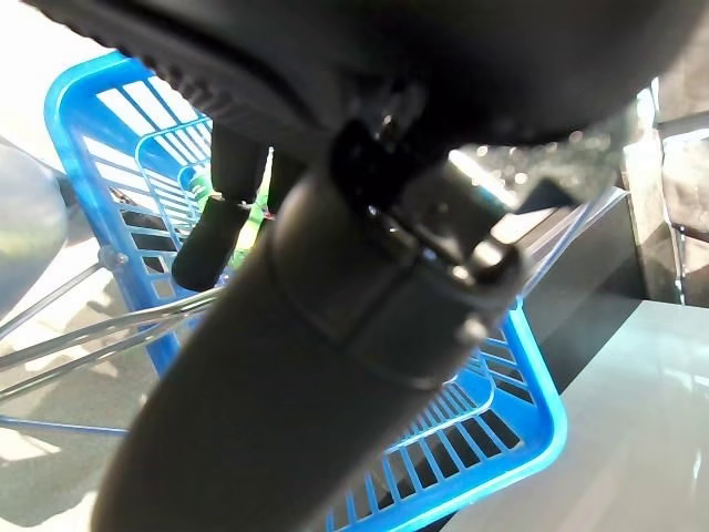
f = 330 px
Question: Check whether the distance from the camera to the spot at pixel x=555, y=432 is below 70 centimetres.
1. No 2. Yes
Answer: 2

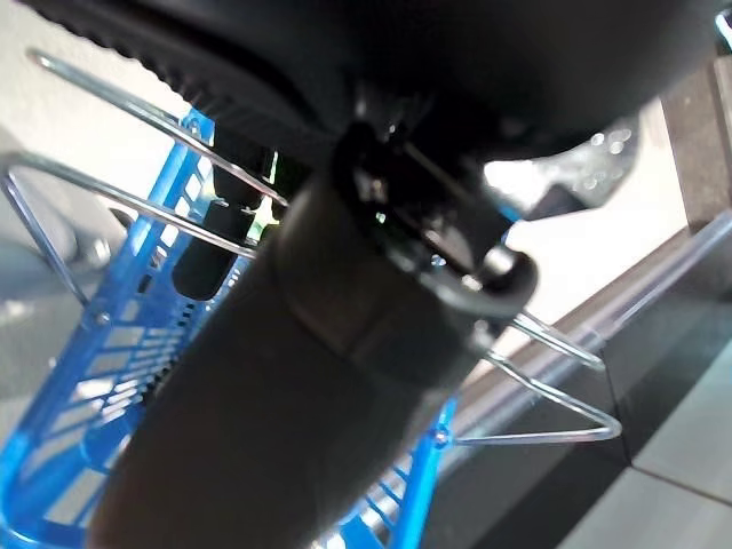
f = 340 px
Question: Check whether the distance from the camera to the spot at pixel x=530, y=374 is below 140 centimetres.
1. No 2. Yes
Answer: 2

